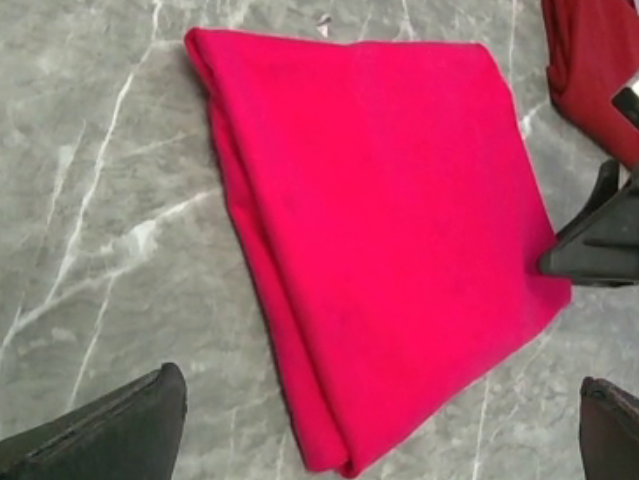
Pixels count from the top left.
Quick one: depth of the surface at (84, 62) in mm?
~313 millimetres

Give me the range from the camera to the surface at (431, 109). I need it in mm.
~440 millimetres

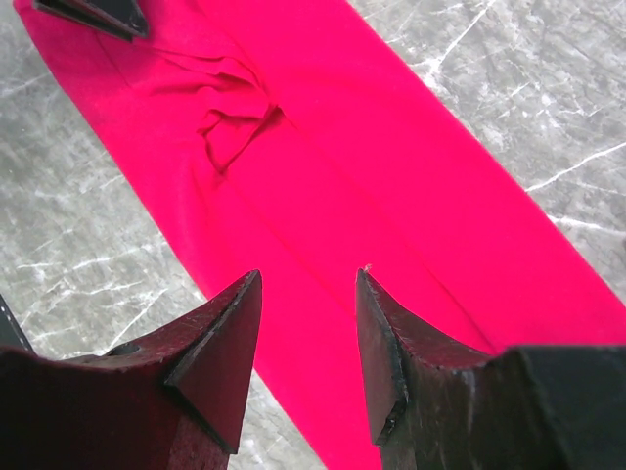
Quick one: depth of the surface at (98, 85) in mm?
~364 millimetres

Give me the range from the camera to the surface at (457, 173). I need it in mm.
~304 millimetres

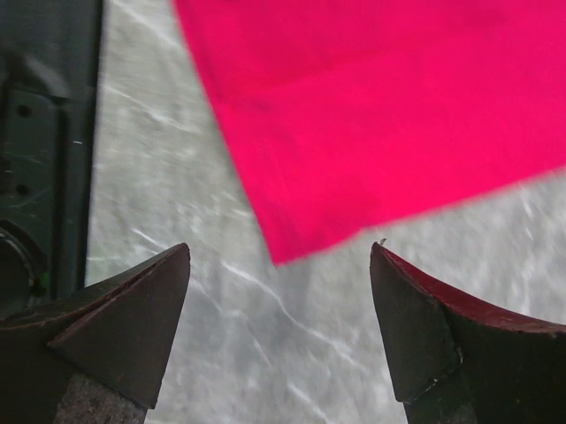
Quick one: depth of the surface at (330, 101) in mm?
~188 millimetres

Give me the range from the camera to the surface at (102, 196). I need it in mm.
~193 millimetres

